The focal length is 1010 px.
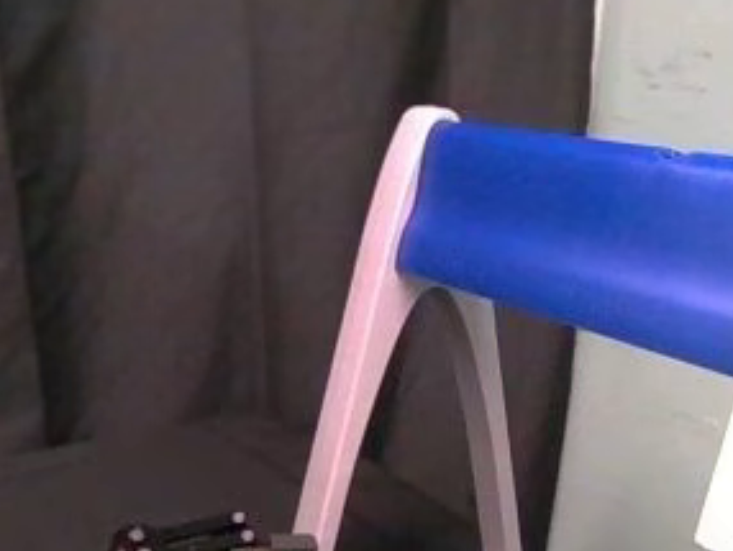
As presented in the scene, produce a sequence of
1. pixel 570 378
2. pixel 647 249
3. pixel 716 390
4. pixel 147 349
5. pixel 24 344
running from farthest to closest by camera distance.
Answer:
pixel 570 378, pixel 716 390, pixel 147 349, pixel 24 344, pixel 647 249

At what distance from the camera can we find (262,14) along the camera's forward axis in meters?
0.775

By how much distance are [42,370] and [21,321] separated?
0.050 m

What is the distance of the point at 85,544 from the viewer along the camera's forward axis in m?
0.624

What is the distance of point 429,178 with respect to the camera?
1.500ft

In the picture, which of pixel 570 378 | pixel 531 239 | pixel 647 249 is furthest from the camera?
pixel 570 378

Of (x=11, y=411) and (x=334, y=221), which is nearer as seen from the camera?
(x=11, y=411)

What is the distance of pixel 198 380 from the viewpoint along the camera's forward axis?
32.51 inches

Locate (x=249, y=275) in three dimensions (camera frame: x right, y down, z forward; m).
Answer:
(-0.095, 0.001, 0.823)

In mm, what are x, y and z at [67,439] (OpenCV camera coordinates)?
(-236, 130, 783)

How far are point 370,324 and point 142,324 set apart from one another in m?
0.371

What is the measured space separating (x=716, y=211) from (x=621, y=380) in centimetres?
62.6

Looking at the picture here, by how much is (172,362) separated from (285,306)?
0.344ft

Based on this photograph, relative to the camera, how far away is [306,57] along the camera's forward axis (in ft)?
2.622

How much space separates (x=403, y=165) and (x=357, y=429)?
0.124 meters

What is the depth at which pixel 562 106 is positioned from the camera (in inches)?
35.36

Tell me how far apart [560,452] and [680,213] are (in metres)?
0.708

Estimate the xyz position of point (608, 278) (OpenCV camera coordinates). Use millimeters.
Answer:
(88, 2, 373)

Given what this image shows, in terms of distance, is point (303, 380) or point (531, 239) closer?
point (531, 239)

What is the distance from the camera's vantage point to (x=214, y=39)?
0.762 m

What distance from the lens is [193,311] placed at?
80.8 centimetres

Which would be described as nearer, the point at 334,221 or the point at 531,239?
the point at 531,239

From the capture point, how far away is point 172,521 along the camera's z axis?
0.660 metres
